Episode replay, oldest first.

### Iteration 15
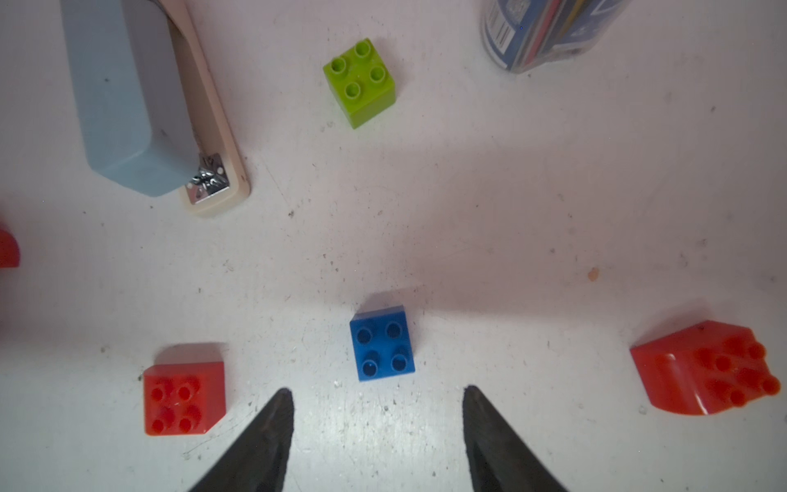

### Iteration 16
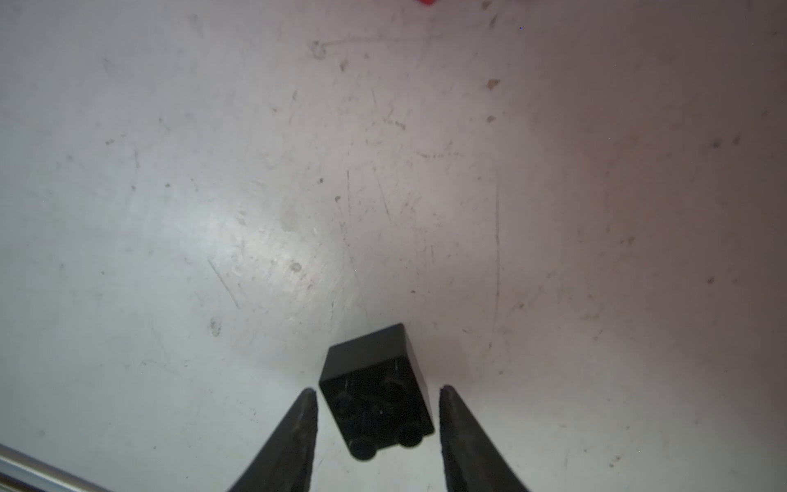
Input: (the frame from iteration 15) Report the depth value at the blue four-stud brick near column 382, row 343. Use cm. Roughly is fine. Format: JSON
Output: {"result_cm": 15}
